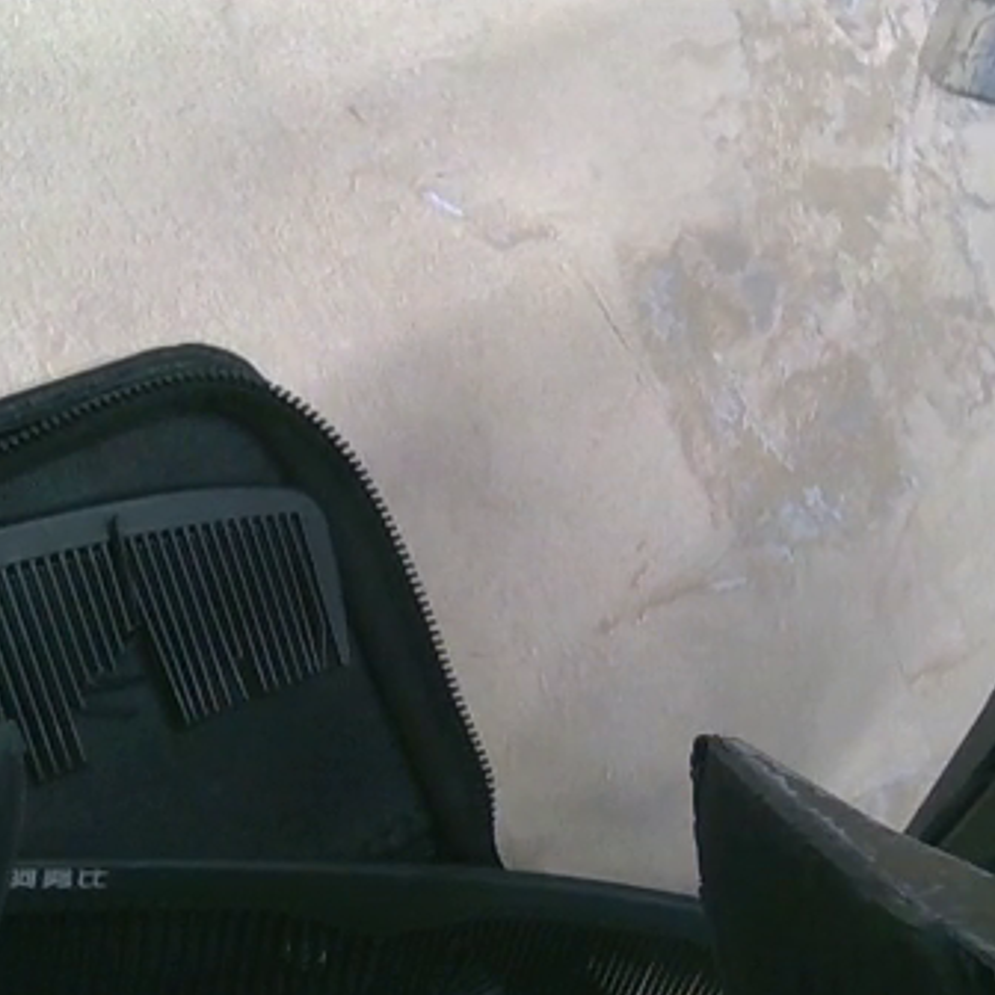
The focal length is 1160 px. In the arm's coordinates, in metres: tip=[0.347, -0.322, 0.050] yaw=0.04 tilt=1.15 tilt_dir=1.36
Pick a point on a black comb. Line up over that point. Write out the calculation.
Black comb: pixel (111, 949)
Spot straight below the gripper: (259, 786)
Gap right in the image ≈ -0.021 m
Gap up in the image ≈ -0.022 m
Image right, in the arm's axes = (cos(yaw), sin(yaw)) = (cos(0.04), sin(0.04)) = (0.999, 0.040)
Image up, in the arm's axes = (-sin(yaw), cos(yaw)) = (-0.040, 0.999)
Move = gap right * image right + gap up * image up = -0.021 * (0.999, 0.040) + (-0.022) * (-0.040, 0.999) = (-0.020, -0.023) m
Goal = tip + move = (0.347, -0.322) + (-0.020, -0.023) = (0.327, -0.345) m
Distance to move = sqrt((-0.020)^2 + (-0.023)^2) = 0.030 m
Lined up already (within 0.02 m)? 0.030 >= 0.02, so no
